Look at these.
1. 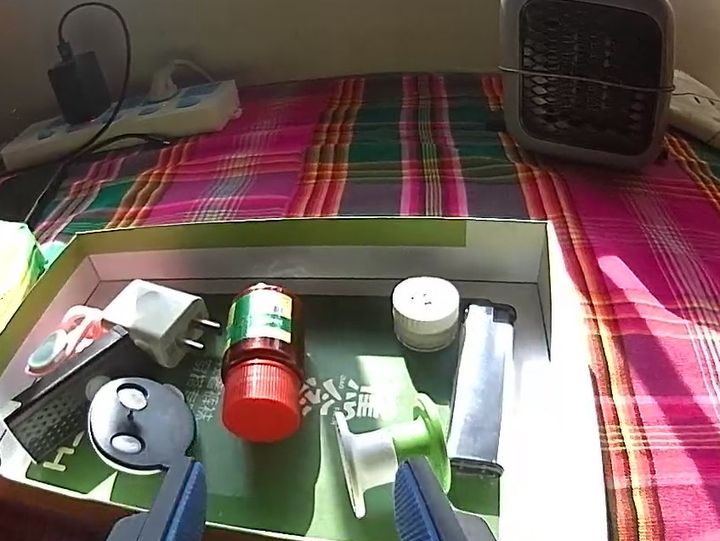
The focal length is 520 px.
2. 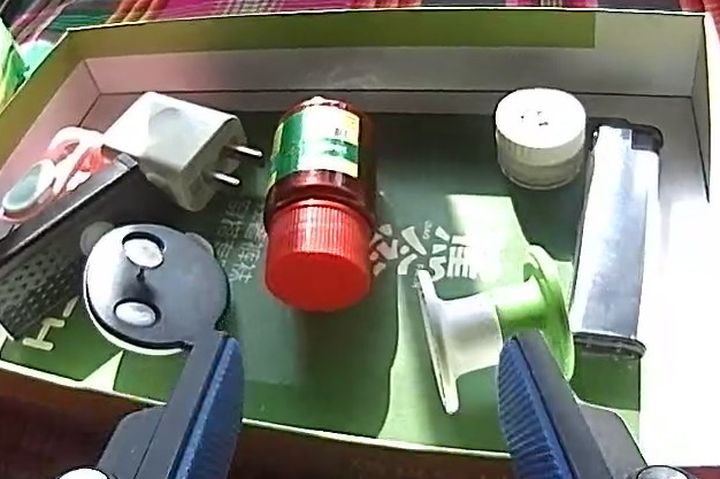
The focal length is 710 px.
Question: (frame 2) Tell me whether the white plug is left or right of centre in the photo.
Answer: left

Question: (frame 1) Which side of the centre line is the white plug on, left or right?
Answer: left

